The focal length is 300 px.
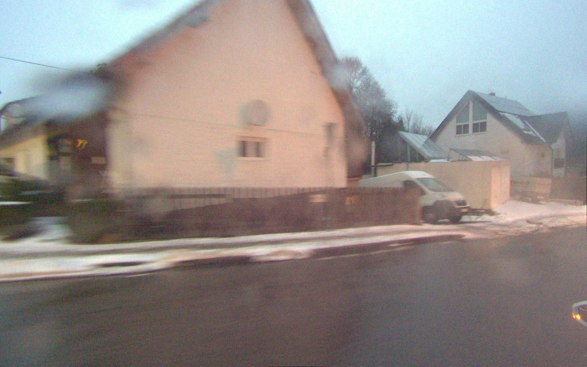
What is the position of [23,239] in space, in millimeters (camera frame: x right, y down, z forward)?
(-6214, 1170, 6856)

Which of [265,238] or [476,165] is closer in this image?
[265,238]

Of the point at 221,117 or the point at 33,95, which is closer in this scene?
the point at 221,117

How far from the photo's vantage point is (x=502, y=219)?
12956 millimetres

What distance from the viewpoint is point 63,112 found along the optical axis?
1046cm

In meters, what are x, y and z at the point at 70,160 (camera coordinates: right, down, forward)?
(-7.51, -0.82, 10.02)

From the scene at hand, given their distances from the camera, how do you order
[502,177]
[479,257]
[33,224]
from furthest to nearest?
1. [502,177]
2. [479,257]
3. [33,224]

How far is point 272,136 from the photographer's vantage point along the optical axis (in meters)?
10.8

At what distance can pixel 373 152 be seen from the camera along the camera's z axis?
19604 mm

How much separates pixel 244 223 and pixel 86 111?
5737 mm

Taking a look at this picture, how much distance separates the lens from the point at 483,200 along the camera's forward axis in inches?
583

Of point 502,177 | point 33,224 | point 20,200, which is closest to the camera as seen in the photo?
point 33,224

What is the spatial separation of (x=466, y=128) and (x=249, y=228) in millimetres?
33134

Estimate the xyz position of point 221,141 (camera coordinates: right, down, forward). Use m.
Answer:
(-2.26, -1.28, 9.11)

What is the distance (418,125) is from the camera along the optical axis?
78.6 feet

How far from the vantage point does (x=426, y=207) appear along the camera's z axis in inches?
494

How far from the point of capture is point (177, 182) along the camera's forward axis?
26.5 feet

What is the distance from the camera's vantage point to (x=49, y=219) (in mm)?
8756

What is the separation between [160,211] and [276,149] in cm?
477

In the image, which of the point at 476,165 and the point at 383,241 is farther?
the point at 476,165

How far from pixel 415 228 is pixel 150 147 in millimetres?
7754

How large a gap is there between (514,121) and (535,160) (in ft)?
16.3

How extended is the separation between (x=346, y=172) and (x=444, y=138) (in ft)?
75.3
